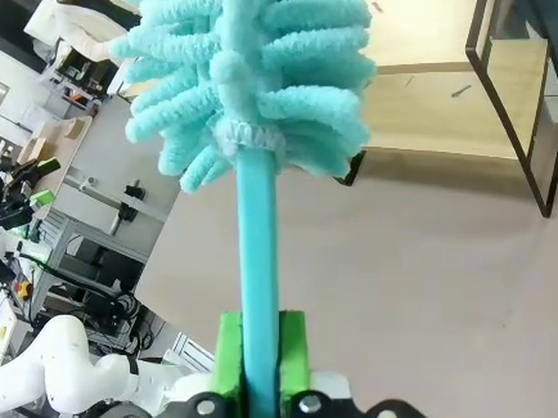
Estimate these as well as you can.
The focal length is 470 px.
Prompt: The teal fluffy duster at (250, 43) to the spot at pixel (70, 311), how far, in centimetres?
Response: About 280.1 centimetres.

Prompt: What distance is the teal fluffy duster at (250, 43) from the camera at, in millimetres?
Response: About 110 millimetres.

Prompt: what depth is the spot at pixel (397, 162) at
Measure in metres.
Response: About 0.844 metres.

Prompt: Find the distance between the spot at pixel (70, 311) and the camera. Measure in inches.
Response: About 99.9 inches.

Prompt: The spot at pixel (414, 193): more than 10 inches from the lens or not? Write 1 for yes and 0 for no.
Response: 1

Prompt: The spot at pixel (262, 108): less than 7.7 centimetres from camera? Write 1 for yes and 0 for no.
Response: 0

